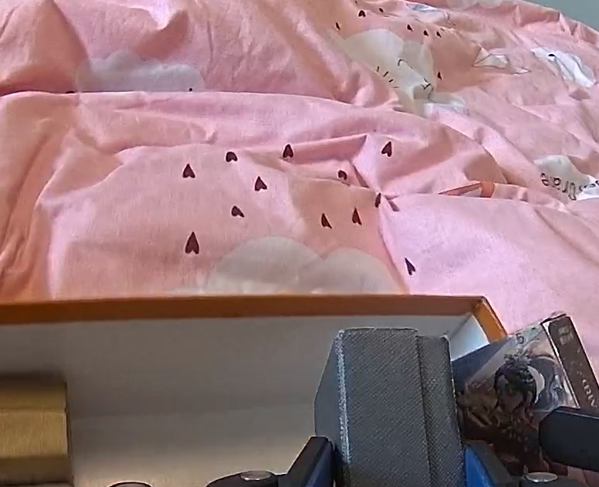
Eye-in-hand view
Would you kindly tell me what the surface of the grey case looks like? A fine, woven-looking texture
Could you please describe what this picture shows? A gripper is around a grey textured case at an open box with an orange rim, with a gold box inside it, a small illustrated box at its corner, and pink patterned bedding behind.
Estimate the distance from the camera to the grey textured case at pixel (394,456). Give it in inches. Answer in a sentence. The camera is 5.2 inches from the grey textured case at pixel (394,456).
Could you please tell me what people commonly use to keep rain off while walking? An umbrella
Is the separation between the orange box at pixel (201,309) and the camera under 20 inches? Yes
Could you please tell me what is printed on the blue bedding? The bedding is actually pink, and it is printed with white clouds and small dark hearts.
